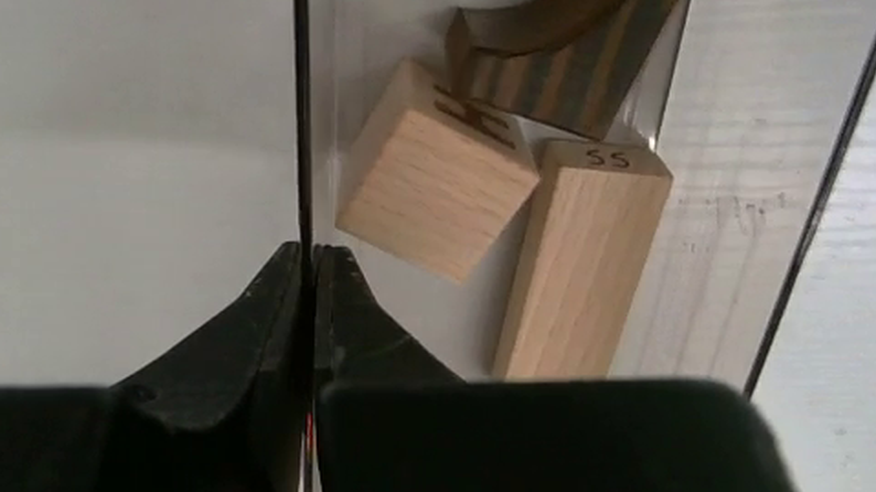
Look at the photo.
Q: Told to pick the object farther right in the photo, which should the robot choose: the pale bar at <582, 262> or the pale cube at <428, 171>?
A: The pale bar.
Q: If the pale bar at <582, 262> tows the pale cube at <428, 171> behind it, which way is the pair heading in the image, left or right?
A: Right.
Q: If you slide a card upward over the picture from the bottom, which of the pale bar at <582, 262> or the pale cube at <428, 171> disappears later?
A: The pale cube.
